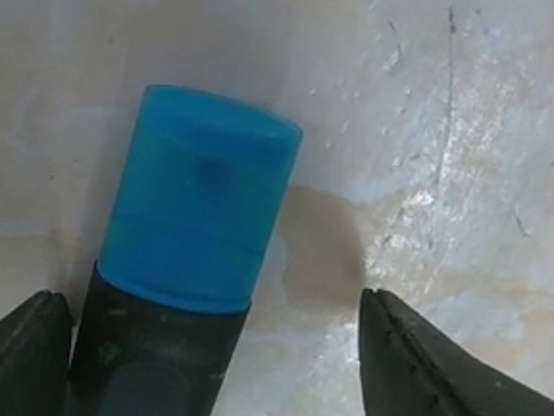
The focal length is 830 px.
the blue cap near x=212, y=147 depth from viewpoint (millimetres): 127
